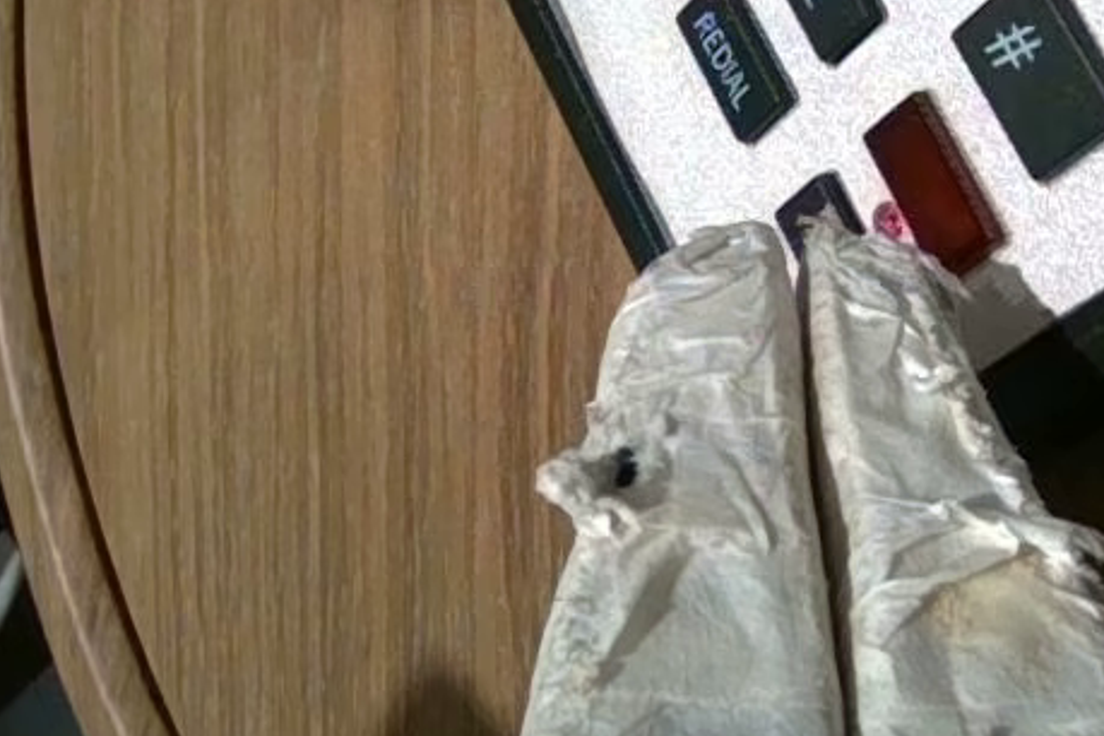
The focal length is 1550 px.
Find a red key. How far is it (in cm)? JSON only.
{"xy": [932, 184], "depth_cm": 13.2}
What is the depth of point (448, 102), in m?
0.218
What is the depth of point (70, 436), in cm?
28.9
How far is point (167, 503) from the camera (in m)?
0.272
